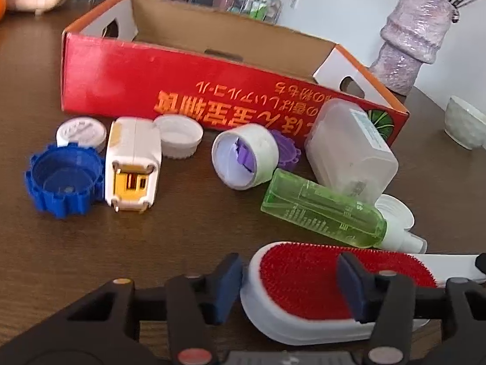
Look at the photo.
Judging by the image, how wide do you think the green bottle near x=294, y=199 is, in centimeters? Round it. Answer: 3 cm or so.
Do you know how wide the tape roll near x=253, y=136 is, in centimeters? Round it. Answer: That'd be about 5 cm.
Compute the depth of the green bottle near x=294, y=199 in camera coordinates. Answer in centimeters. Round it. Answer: Approximately 21 cm.
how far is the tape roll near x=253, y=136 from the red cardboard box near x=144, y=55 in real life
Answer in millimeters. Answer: Roughly 105 mm in a straight line.
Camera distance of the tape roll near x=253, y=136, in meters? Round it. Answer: 0.22 m from the camera.
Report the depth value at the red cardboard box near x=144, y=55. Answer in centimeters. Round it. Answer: 21 cm from the camera.
